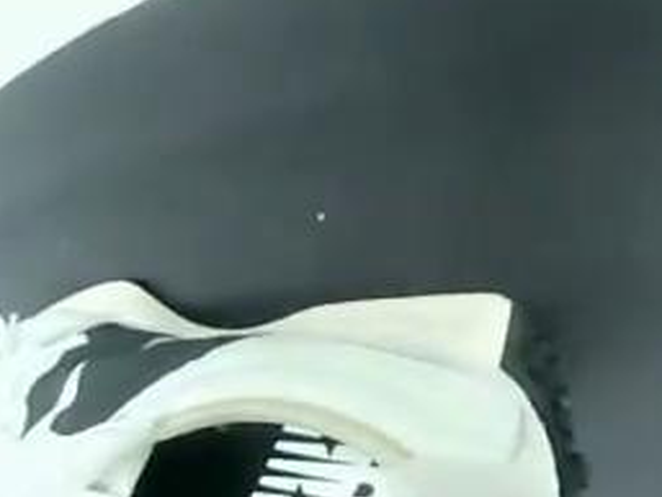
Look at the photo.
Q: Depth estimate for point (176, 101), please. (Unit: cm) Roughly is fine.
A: around 22 cm
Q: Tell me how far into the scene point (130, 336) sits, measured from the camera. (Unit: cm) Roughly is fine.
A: around 17 cm
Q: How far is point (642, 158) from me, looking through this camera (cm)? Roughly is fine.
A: around 16 cm
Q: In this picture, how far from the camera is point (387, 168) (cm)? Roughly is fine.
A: around 19 cm
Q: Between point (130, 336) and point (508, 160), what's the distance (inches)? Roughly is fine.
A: around 5 in
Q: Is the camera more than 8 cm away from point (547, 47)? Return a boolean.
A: true
